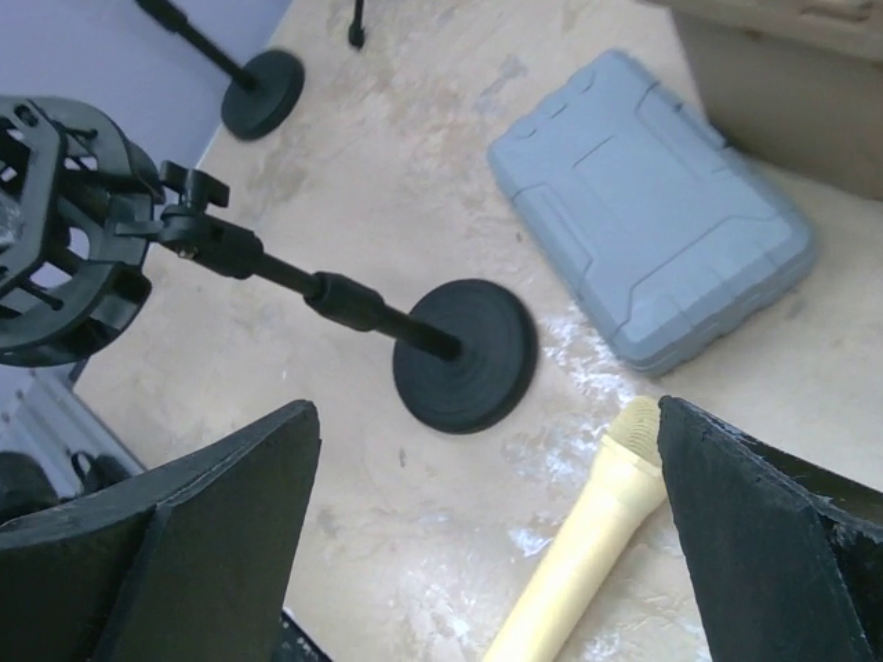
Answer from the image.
In this photo, the way the microphone at column 622, row 495 must go, left or right, to reach the tripod stand at column 66, row 178 is left.
Toward the microphone at column 622, row 495, the tripod stand at column 66, row 178 must move in the image in this vertical direction: down.
